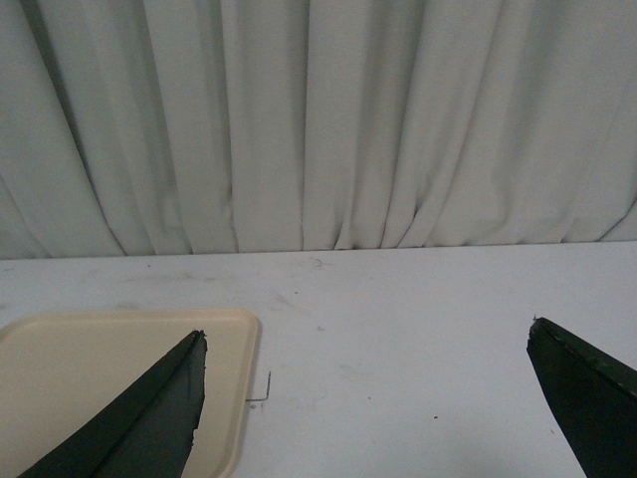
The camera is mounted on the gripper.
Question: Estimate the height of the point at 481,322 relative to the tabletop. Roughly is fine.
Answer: The point at 481,322 is 0.00 metres above the tabletop.

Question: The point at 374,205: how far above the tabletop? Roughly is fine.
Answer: Measured up from the tabletop, the point at 374,205 is at 0.09 metres.

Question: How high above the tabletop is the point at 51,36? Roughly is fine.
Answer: Relative to the tabletop, the height of the point at 51,36 is 0.31 metres.

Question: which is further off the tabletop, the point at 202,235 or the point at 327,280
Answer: The one that's higher is the point at 202,235.

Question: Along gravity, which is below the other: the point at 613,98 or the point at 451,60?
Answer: The one that's lower is the point at 613,98.

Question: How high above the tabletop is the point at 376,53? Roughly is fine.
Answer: The point at 376,53 is 0.28 metres above the tabletop.

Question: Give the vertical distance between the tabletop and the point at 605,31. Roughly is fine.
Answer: The point at 605,31 is 0.30 metres above the tabletop.

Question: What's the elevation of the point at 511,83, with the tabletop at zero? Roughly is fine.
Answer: Relative to the tabletop, the height of the point at 511,83 is 0.25 metres.

